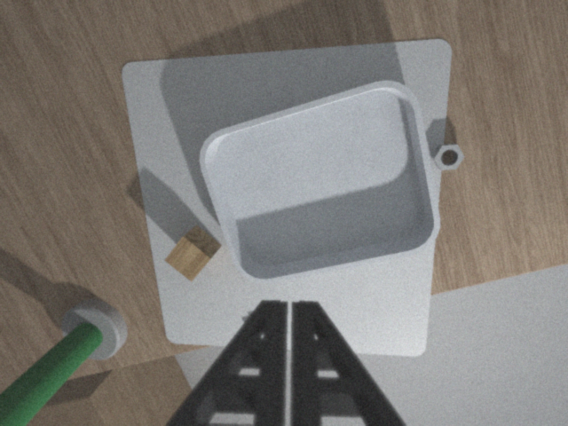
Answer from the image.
Query: Along the hand's own axes, what displacement gets it to point (389, 342)? In inches, please.
Result: 5.1 in right; 11.4 in down; 9.9 in forward
Query: Robot self-check: advance 5 in in gripper direction; still short of the tray near (324, 185)? (Y/N)
Result: Y
Query: Are my finger tips less than 6 in off from the block near (193, 252)? (Y/N)
Result: N
Query: Tell me the along-axis distance from the gripper's tips to the nut near (453, 162). In inches, please.
Result: approximately 11.0 in
Query: Quick one: fingertip distance to point (329, 22)? In inches, please.
Result: approximately 13.4 in
Query: How far is it, along the gripper's heading, from the fingertips to point (302, 70)? In inches, please.
Result: approximately 12.7 in
